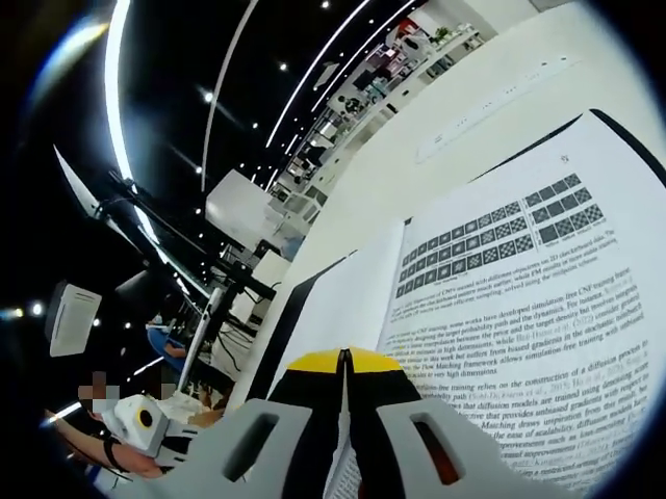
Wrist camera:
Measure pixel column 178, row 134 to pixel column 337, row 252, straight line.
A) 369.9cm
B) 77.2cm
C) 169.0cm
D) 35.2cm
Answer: A)
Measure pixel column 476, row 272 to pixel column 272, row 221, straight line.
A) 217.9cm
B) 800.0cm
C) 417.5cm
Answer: C)
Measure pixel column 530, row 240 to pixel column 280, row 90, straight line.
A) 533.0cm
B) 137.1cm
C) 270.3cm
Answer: A)
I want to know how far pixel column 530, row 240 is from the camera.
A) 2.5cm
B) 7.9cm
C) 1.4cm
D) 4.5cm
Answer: B)
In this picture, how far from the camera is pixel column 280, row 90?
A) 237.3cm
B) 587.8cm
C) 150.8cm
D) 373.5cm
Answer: D)
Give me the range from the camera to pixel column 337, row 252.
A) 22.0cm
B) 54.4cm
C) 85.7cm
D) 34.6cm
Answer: D)
